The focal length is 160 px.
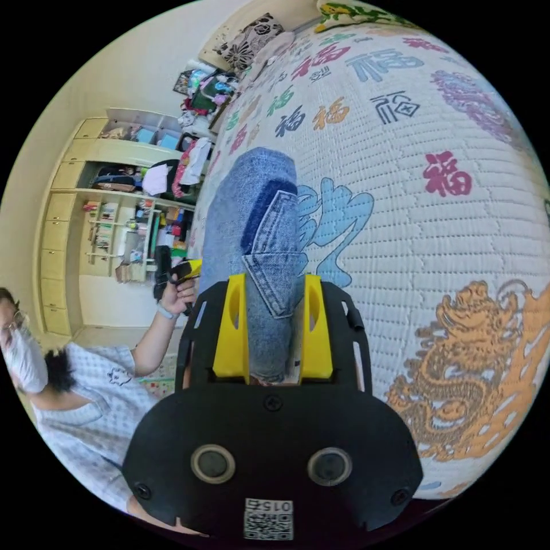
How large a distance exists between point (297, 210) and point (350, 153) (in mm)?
86

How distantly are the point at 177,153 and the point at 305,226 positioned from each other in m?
2.483

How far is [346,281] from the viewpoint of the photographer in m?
0.130

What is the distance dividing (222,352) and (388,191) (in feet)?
0.526

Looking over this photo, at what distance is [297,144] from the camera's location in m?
0.185

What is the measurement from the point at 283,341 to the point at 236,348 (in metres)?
0.093

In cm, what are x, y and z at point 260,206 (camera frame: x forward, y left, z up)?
(14.1, 1.4, 6.7)

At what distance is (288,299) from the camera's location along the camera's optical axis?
6.14 inches

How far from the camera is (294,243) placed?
16.2cm

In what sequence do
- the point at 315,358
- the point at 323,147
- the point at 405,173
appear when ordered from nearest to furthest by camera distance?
the point at 315,358
the point at 405,173
the point at 323,147

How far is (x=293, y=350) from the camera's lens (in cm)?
16.8

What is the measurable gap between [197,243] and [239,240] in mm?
584

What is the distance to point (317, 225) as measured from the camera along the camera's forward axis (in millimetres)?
158

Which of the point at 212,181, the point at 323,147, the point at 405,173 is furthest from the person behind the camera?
the point at 212,181

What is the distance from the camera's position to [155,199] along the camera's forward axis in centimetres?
155.1

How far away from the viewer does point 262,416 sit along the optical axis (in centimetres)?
4.0

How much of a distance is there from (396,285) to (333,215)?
8.6cm

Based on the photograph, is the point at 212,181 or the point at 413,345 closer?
the point at 413,345

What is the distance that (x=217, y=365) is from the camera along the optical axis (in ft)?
0.201

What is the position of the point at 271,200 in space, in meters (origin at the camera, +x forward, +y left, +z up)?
(0.144, 0.005, 0.074)

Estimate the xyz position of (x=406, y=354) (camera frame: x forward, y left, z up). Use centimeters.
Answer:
(8.5, -9.3, -5.4)

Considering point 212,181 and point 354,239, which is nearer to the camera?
point 354,239

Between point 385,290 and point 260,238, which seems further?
point 260,238
